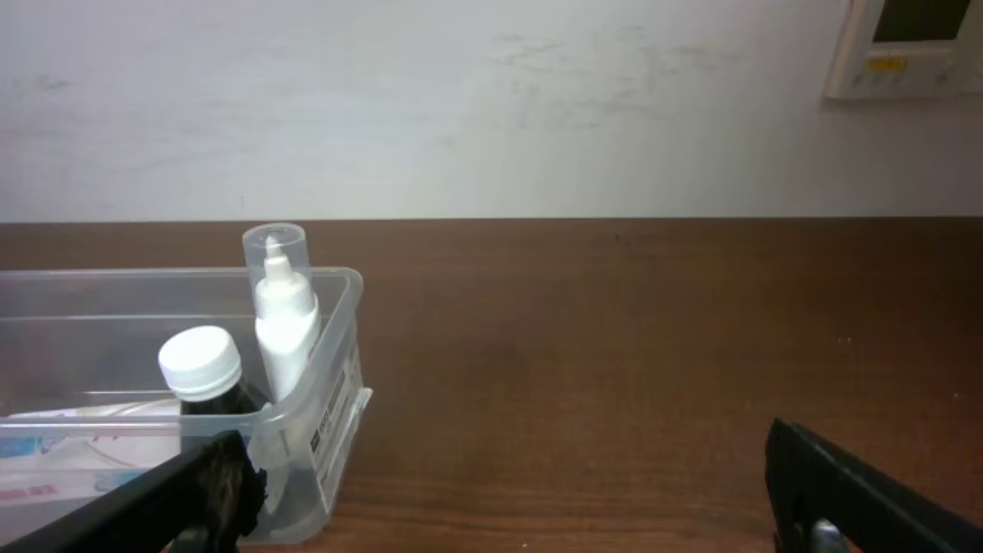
Q: How far are the pincers' tips from the container @ column 89, row 321? [centimetres] Answer in JSON.
A: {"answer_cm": 36.5}
